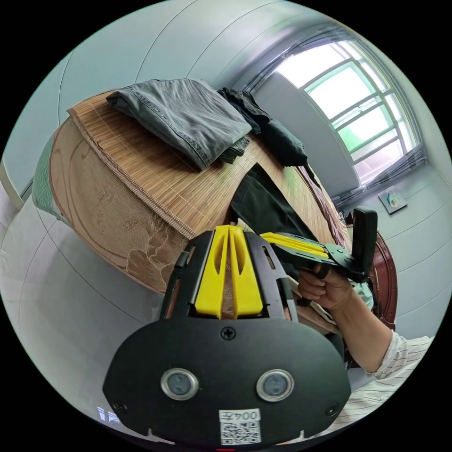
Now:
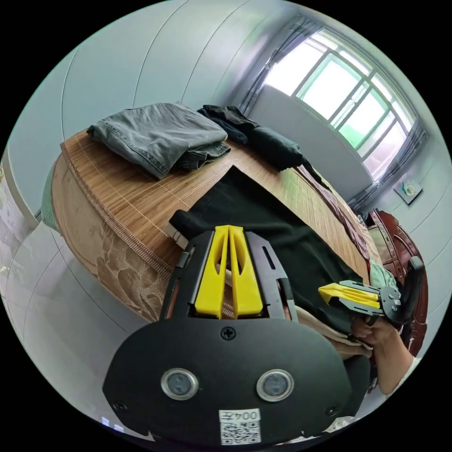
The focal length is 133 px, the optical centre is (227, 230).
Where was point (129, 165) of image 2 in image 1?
[166, 148]
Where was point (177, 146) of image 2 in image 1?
[223, 140]
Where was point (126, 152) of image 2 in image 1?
[170, 136]
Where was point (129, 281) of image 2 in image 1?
hidden
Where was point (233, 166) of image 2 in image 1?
[256, 163]
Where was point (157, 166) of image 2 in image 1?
[203, 159]
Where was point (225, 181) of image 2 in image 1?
[253, 178]
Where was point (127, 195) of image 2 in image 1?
[175, 186]
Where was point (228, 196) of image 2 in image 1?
[255, 194]
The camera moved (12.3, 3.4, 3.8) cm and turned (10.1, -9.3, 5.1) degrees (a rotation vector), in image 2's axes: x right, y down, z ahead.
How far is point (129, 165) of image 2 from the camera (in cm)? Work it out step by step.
In image 1: (166, 148)
Lens distortion: too large to triangulate
Estimated depth ~ 22.9 cm
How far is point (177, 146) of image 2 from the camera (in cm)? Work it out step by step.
In image 1: (223, 140)
Lens distortion: too large to triangulate
Estimated depth ~ 23.4 cm
